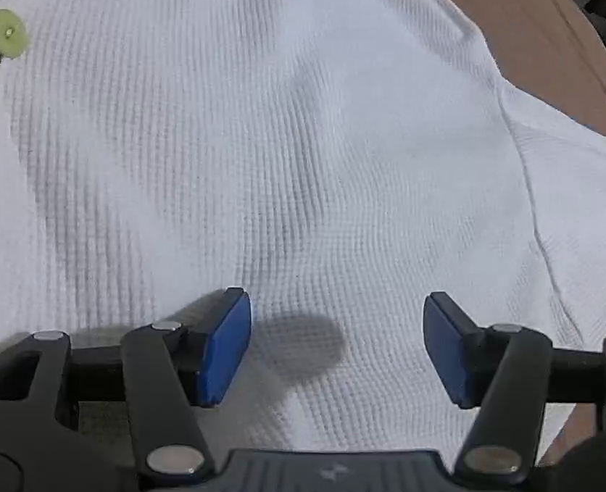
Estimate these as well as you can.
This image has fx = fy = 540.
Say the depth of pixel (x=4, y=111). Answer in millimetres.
About 127 millimetres
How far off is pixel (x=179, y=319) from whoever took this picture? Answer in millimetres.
About 134 millimetres
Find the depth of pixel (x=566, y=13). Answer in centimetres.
About 59.9 centimetres
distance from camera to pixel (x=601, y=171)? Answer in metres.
About 0.360 metres
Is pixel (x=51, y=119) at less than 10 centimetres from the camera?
No
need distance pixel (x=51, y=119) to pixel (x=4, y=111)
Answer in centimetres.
About 1.4 centimetres
